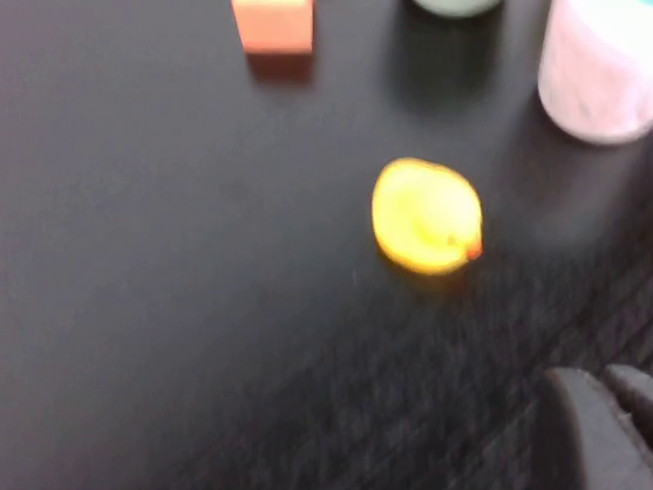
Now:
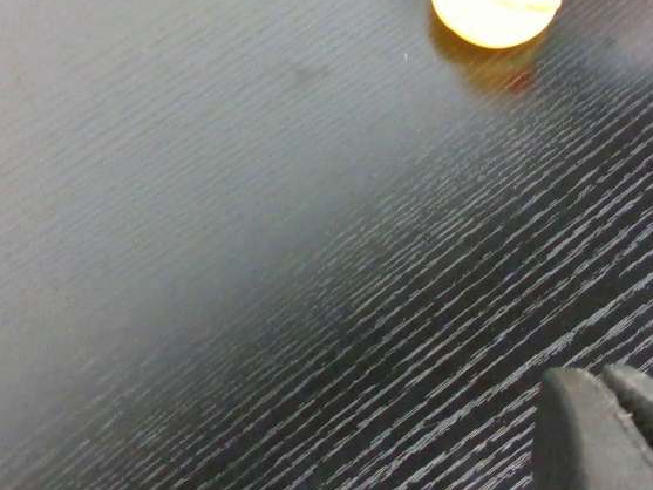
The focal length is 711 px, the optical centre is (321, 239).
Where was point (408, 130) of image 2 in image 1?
[361, 348]
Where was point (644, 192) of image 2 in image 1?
hidden
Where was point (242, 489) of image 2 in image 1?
out of view
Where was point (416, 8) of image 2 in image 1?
[362, 231]
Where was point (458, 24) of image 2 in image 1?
[398, 252]
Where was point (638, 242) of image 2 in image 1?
hidden
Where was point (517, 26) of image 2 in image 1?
[447, 259]
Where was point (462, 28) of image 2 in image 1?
[402, 256]
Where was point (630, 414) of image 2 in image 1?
on the gripper
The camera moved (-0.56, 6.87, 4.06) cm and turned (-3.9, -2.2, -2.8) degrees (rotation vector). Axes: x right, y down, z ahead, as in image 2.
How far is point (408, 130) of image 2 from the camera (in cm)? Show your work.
Match in image 1: (361, 348)
Lens distortion: small
Corrected for the turn = (361, 348) rotated by (3.9, 2.2, 2.8) degrees = (384, 302)
Disparity in y = 302 - 130 = 172 px
Pixels from centre = 302 - 239 = 63 px
Depth = (focal length * move down - pixels from centre * move ahead) / disparity = (711 * 6.87 - 63 * 4.06) / 172 = (4884.57 - 255.78) / 172 = 4628.79 / 172 = 26.9 cm
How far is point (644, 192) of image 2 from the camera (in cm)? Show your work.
Match in image 1: hidden, so can't triangulate
Depth ~ 25.3 cm
